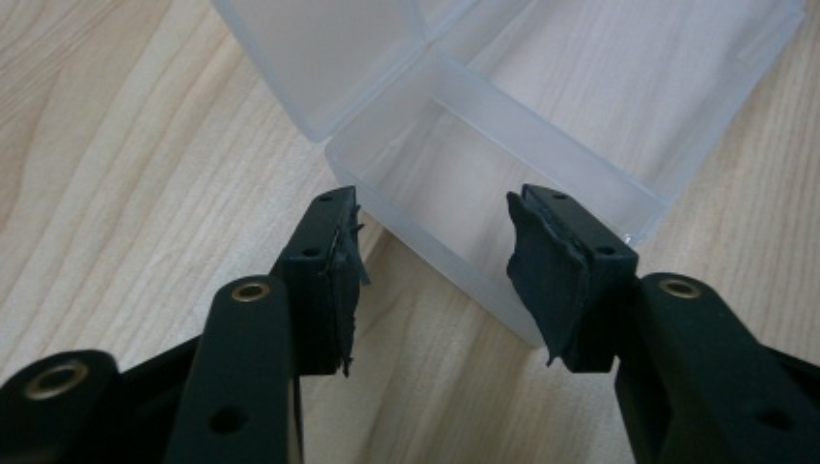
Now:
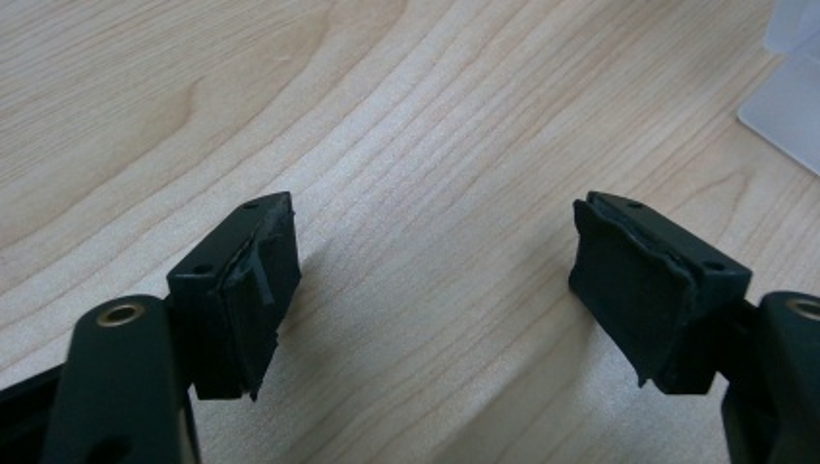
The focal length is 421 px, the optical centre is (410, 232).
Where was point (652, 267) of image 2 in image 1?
on the gripper
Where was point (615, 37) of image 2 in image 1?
[269, 149]
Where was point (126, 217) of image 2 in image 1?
out of view
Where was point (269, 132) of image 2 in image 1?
out of view
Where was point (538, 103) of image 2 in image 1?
[186, 274]
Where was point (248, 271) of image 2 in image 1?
on the gripper
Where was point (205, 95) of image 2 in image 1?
out of view
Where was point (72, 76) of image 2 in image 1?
out of view
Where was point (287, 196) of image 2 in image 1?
on the gripper
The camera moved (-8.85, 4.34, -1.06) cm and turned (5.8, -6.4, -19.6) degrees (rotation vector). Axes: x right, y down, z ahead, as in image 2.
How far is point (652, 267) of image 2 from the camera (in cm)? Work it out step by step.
In image 1: it moves with the camera, so can't triangulate
Estimated depth ≈ 7.0 cm
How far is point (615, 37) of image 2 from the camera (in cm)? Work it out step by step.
In image 1: (269, 149)
Lens distortion: small
Corrected for the turn = (269, 149) rotated by (-5.8, 6.4, 19.6) degrees = (348, 161)
Parallax in x = 348 - 615 = -267 px
Pixels from centre = 348 - 410 = -62 px
Depth = (focal length * move right - pixels from centre * move ahead) / parallax = (421 * (-8.85) - (-62) * (-1.06)) / (-267) = (-3725.85 - 65.72) / (-267) = -3791.57 / (-267) = 14.2 cm
